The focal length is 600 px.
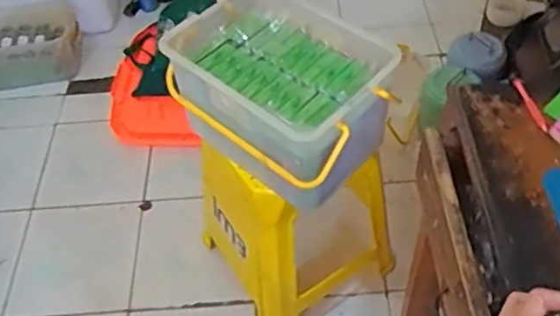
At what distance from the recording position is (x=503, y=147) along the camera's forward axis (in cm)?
67.1

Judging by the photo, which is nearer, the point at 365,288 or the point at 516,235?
the point at 516,235

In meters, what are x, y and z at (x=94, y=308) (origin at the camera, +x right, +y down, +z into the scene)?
(-0.408, 0.326, 1.382)

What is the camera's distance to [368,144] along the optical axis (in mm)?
1036

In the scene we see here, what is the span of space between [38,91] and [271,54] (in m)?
0.91

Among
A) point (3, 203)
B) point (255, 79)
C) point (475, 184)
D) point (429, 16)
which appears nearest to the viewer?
point (475, 184)

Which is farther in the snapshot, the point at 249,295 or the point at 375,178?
the point at 249,295

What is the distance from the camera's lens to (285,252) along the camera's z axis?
1143 mm

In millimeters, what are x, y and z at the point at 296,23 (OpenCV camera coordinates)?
(29, -236, 1041)

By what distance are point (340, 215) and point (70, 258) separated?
64.1 centimetres

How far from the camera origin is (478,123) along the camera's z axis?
0.70 metres

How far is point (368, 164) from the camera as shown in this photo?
115.9 cm

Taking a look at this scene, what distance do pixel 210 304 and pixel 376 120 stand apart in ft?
2.04

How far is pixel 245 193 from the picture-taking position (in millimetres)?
1115

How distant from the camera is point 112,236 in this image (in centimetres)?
147.1

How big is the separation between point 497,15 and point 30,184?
130.2 cm

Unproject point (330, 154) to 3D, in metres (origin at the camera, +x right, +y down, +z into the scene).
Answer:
(0.076, -0.007, 0.903)

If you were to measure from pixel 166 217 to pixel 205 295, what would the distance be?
0.728ft

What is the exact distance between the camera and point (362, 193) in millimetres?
1213

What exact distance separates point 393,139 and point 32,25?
3.425ft

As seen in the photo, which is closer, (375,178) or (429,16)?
(375,178)

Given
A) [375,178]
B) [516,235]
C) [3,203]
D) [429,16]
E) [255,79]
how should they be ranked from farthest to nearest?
[429,16] > [3,203] > [375,178] > [255,79] > [516,235]

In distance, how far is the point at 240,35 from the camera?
3.413 ft
